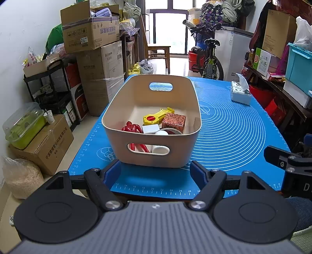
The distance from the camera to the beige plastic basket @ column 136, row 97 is 19.8in.
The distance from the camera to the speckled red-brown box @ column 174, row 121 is 15.5in.
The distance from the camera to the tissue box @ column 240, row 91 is 21.3in.
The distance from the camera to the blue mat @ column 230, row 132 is 16.4in.
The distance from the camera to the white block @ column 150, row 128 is 15.5in.
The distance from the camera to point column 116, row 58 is 44.5in.
